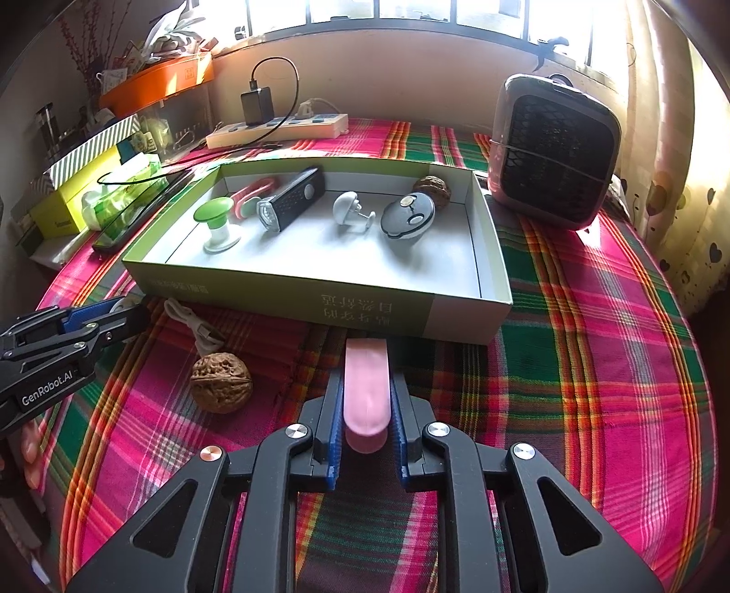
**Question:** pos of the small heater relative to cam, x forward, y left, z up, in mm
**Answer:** (157, -156, 134)

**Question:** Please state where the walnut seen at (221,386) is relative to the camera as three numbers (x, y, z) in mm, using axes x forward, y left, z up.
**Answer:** (109, 62, -35)

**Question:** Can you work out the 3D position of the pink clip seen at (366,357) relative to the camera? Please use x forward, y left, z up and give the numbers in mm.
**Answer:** (114, -1, -21)

